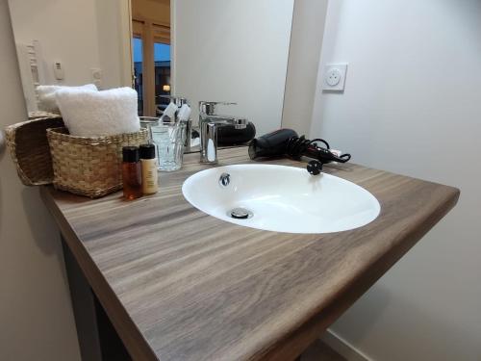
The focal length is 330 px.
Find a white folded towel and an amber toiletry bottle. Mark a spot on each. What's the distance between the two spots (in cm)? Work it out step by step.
White folded towel: pixel (99, 111), depth ≈ 50.4 cm
Amber toiletry bottle: pixel (131, 173), depth ≈ 51.3 cm
Difference across the image ≈ 10.6 cm
Depth difference = 51.3 − 50.4 = 0.9 cm
Straight-line distance = √(difference across the image² + depth difference²) = √(10.6² + 0.9²) = 10.6 cm
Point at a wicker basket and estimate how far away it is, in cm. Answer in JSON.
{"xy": [89, 161], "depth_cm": 50.2}
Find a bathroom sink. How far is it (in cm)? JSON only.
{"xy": [280, 199], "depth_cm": 74.2}
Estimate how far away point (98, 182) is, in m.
0.52
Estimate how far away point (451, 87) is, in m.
0.78
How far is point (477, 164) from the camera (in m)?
0.77
